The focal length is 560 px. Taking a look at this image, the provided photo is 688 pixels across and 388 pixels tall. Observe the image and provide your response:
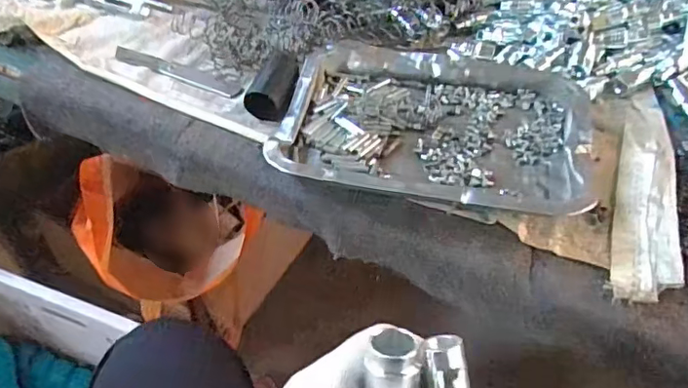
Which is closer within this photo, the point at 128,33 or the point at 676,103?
the point at 676,103

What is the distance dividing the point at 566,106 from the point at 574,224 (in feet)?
0.417

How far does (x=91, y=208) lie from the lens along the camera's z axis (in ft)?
2.442

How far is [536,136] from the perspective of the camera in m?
0.482

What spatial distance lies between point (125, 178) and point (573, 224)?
72.4 cm

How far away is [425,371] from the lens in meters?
0.236

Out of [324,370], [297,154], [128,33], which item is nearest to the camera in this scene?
[324,370]

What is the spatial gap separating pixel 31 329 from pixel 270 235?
1.225ft

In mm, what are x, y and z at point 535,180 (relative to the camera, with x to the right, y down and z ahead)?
(154, -11, 449)

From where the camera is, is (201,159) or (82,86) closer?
(201,159)

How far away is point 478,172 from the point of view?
454 millimetres

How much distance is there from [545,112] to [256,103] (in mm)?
260

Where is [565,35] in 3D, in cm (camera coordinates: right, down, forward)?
(22.4, -16.0, 56.4)

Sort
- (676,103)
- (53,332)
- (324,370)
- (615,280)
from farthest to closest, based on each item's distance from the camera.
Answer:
(53,332) → (676,103) → (615,280) → (324,370)

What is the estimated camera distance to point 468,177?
17.83 inches

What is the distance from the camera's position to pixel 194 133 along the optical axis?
50.4cm

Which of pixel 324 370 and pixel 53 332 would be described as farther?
pixel 53 332

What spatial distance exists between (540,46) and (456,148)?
16.9 centimetres

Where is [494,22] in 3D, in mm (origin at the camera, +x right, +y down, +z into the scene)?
(161, -183, 599)

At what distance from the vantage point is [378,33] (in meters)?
0.588

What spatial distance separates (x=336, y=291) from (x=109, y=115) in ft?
1.721

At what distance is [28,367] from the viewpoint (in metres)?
0.860

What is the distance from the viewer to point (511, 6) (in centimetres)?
60.2
